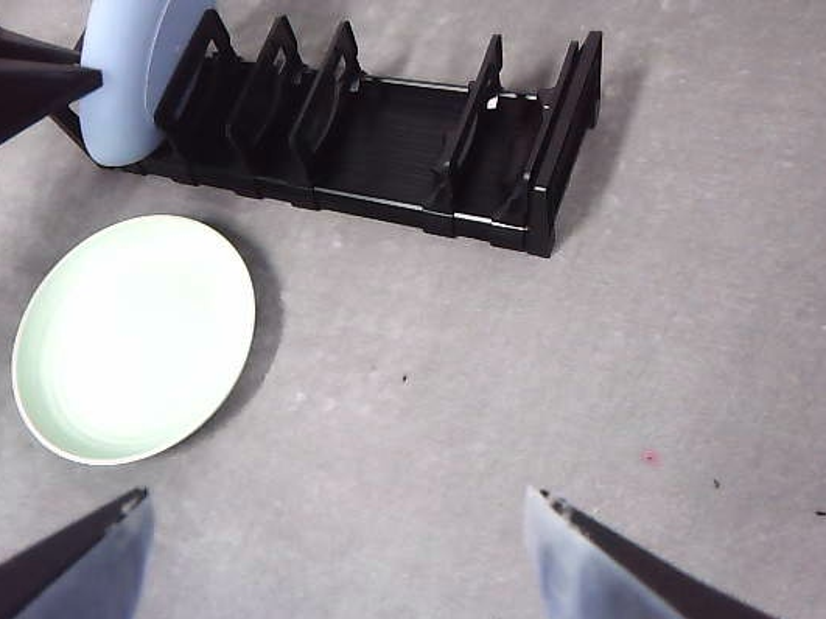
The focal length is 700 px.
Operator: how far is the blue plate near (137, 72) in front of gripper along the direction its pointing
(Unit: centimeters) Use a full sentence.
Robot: The approach-axis offset between the TCP and the blue plate near (137, 72) is 39.7 centimeters.
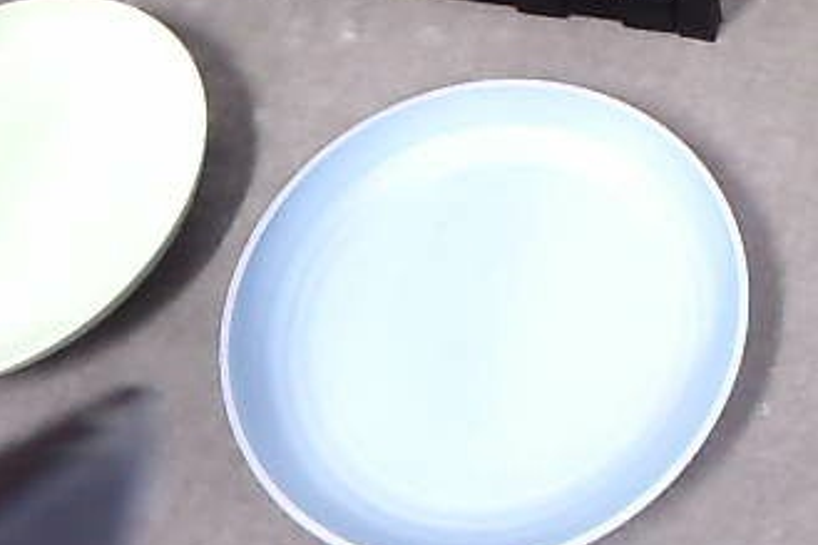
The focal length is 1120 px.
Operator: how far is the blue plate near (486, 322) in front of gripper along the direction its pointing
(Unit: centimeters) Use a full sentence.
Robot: The approach-axis offset between the TCP and the blue plate near (486, 322) is 27.9 centimeters.
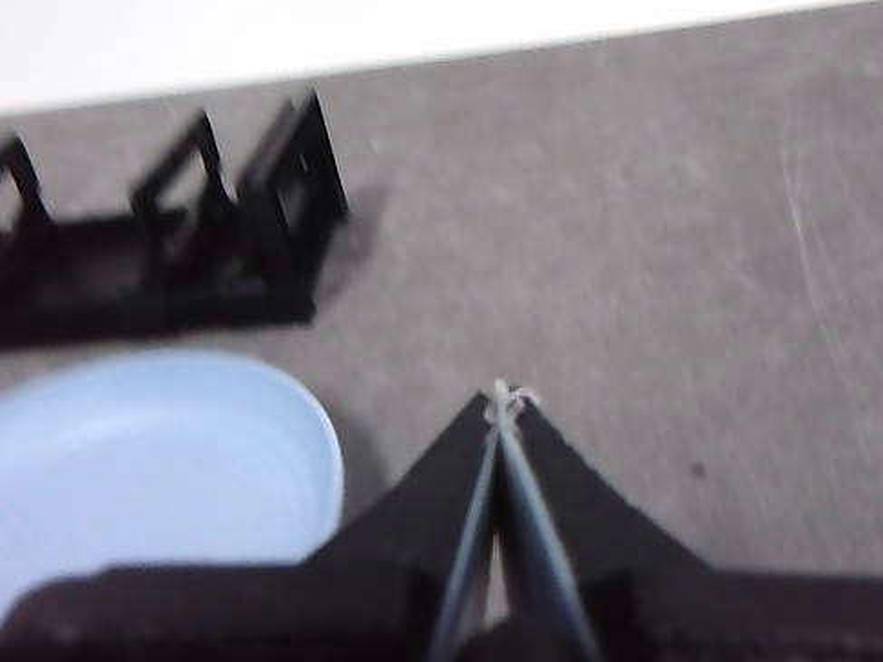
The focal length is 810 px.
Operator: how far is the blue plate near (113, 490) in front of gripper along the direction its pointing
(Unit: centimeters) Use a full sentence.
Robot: The approach-axis offset between the TCP and the blue plate near (113, 490) is 15.6 centimeters.
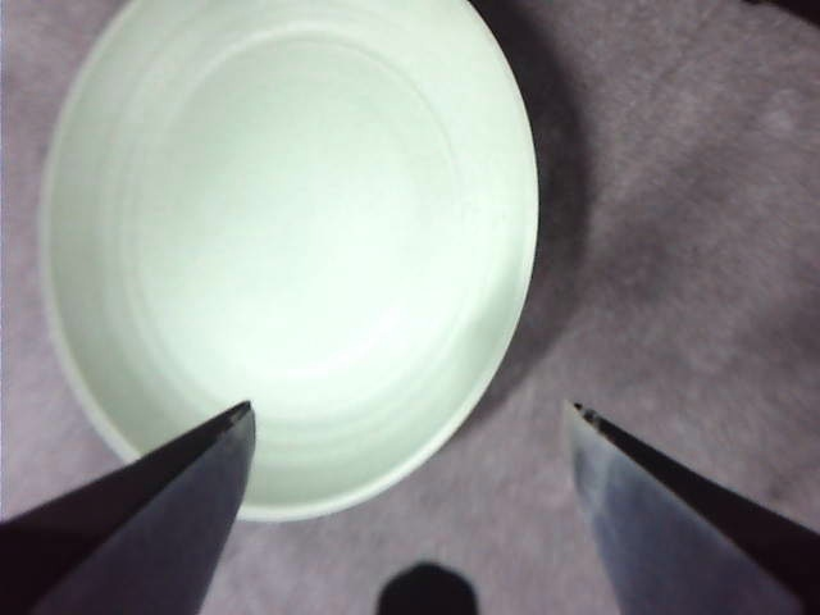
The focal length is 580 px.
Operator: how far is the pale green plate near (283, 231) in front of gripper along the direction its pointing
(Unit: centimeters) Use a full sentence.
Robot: The approach-axis offset between the TCP and the pale green plate near (283, 231) is 10.5 centimeters.
